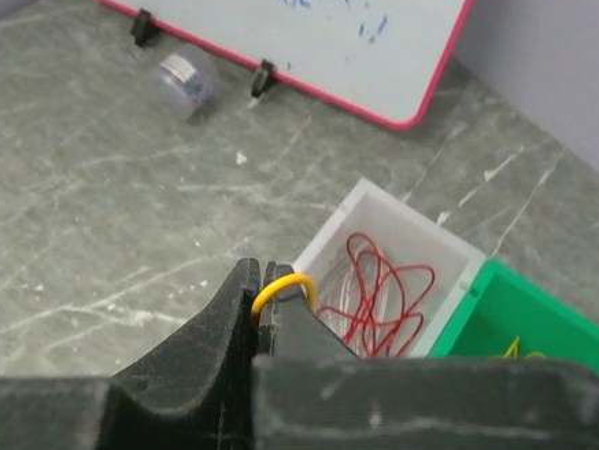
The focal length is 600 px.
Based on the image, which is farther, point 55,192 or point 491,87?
point 491,87

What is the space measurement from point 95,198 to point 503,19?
444 millimetres

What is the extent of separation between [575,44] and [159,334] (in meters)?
0.46

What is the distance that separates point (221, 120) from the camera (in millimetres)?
617

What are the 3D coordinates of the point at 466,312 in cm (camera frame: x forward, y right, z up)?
(45.5, 12.6, -6.5)

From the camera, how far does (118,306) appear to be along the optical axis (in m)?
0.52

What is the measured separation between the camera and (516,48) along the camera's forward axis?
1.990 feet

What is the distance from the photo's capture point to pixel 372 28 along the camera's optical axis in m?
0.56

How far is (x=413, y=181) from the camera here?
59.8 centimetres

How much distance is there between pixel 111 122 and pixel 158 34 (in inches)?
5.03

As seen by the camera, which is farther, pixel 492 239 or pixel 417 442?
pixel 492 239

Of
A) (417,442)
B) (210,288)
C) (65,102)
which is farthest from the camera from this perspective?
(65,102)

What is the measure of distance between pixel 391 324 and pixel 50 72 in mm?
445

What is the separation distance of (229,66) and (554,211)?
0.37m

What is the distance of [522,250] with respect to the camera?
0.57 meters

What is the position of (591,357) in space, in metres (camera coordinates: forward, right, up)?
(0.466, 0.226, -0.102)

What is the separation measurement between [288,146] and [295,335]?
52.2 cm

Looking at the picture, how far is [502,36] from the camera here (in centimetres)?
61.2

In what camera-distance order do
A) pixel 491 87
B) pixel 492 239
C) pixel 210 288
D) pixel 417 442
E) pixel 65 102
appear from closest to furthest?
pixel 417 442
pixel 210 288
pixel 492 239
pixel 65 102
pixel 491 87

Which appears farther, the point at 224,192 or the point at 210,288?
the point at 224,192

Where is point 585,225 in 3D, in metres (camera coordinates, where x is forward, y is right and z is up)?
(0.589, 0.282, 0.000)

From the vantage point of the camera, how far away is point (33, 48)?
0.65 meters

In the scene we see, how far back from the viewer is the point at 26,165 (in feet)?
1.90
